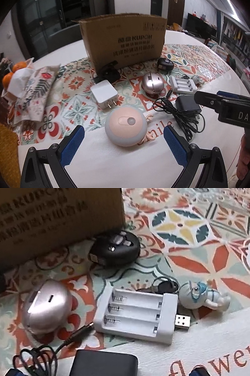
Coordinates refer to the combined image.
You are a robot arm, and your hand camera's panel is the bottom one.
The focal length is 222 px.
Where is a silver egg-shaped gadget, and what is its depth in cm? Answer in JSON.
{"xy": [47, 312], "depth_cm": 20.0}
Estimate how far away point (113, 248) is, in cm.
23.4
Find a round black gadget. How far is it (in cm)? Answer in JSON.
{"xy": [115, 248], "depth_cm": 23.4}
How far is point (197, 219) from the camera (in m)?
0.281
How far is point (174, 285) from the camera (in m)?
0.218
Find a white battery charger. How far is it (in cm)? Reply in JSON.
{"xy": [137, 315], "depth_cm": 20.6}
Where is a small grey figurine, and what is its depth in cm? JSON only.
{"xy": [202, 295], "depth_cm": 18.7}
